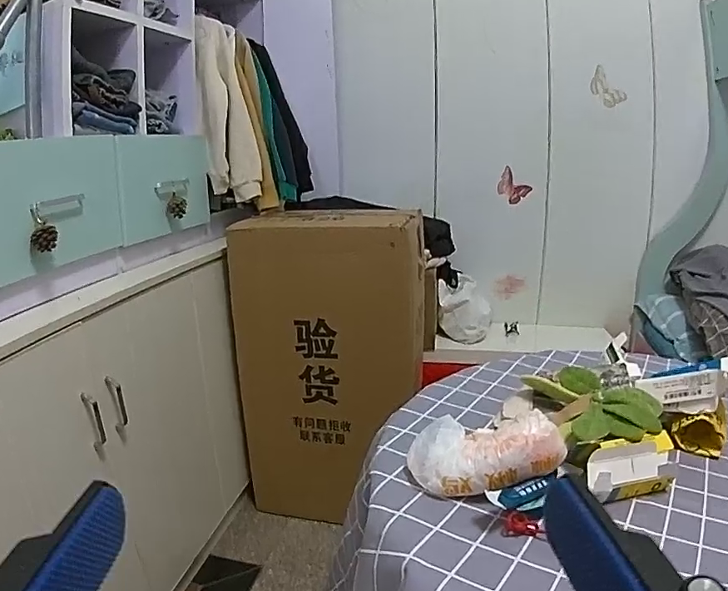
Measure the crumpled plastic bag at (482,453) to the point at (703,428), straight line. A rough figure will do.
262 millimetres
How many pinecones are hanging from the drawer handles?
There are two pinecones hanging from the drawer handles.
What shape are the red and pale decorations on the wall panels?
Butterfly-shaped
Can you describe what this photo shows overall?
It shows a cluttered room with pale cabinets and shelves of folded clothes on the left, and clothes hanging beside them. A large brown box with Chinese writing stands on the floor near a paneled wall. On the right, a table with a checked cloth holds plastic-wrapped items, green leaves and small cartons.
